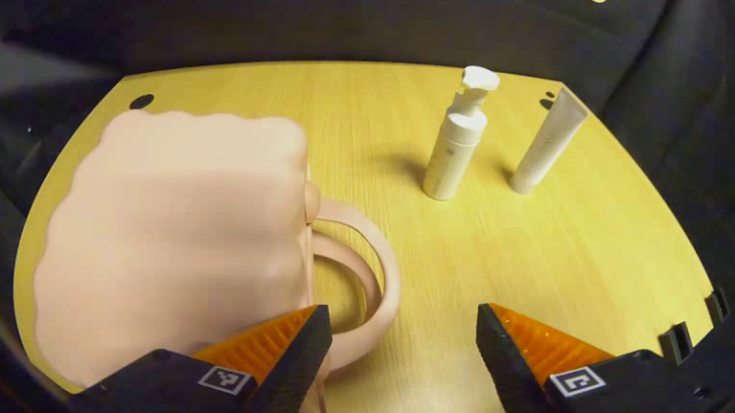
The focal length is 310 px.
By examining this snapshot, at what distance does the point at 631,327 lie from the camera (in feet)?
0.86

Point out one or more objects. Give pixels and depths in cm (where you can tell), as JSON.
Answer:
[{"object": "wooden table", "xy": [561, 271], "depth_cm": 32.3}, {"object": "pale pink suitcase", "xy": [168, 242]}, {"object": "white pump bottle", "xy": [455, 142], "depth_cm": 30.3}, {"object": "white tube", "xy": [549, 142], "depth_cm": 32.2}]

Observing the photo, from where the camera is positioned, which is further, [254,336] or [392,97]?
[392,97]

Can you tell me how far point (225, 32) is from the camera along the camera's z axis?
1.468 ft

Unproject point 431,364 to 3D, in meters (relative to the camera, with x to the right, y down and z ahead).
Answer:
(0.056, 0.177, 0.259)

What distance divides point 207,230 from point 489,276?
294mm

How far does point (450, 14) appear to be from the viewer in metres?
0.45

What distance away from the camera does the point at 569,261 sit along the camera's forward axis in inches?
13.01

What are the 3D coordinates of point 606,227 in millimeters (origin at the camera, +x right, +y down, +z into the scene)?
(371, 51, 377)

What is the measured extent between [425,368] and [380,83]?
0.52m

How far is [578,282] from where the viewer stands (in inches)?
12.22

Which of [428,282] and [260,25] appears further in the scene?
[260,25]

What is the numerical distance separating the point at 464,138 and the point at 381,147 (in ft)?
0.52

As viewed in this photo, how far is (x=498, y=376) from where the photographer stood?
9.8 centimetres

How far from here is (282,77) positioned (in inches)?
20.40

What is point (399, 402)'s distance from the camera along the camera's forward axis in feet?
0.76

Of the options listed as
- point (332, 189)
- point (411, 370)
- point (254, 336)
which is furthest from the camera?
point (332, 189)

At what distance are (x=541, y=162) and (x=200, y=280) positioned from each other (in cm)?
39.2
